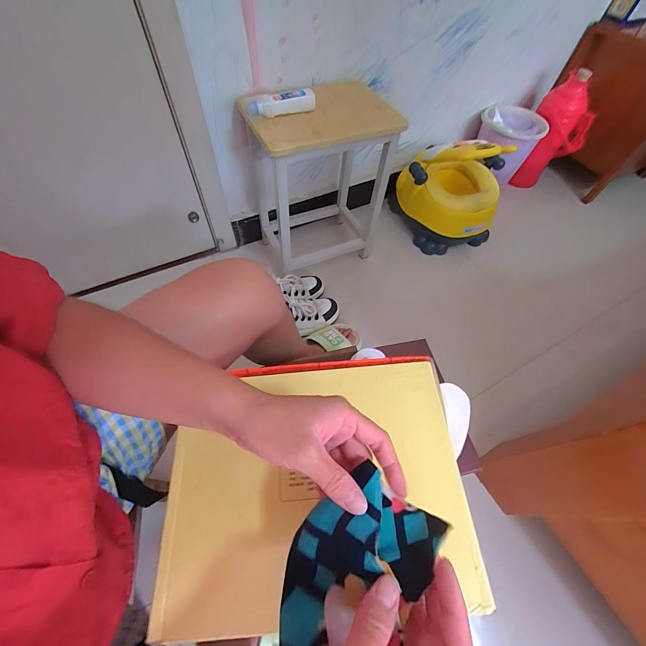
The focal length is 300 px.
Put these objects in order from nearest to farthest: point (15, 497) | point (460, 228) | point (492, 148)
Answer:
point (15, 497) < point (492, 148) < point (460, 228)

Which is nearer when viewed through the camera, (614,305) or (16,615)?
(16,615)

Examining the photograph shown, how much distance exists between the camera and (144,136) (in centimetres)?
78.9

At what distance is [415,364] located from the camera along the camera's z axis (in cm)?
35.1

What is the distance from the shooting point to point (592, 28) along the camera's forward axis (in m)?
1.101

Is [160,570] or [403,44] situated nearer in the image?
[160,570]

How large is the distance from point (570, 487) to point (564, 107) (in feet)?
4.162

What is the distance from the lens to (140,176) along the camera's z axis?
873 millimetres

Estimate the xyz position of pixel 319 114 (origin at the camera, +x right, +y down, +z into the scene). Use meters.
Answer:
(-0.009, -0.487, 0.709)

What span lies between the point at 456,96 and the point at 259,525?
127.6 centimetres

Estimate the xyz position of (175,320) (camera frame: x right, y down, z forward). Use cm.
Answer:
(-17.2, -0.3, 35.4)

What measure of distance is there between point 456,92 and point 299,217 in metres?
0.642

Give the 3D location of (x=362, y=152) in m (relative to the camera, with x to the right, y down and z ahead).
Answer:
(0.126, -0.546, 0.971)

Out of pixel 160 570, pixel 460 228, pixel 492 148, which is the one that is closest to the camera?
pixel 160 570

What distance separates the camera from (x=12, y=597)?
0.206 metres

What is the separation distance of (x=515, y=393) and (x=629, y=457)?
46.5 cm

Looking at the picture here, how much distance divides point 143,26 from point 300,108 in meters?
0.381

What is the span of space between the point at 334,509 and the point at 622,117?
1622 millimetres

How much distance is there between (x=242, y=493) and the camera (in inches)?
11.62

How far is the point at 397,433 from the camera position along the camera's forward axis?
318 mm

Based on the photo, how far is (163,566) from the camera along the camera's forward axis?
27.6 cm

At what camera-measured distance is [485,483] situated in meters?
0.671

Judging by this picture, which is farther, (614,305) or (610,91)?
(610,91)
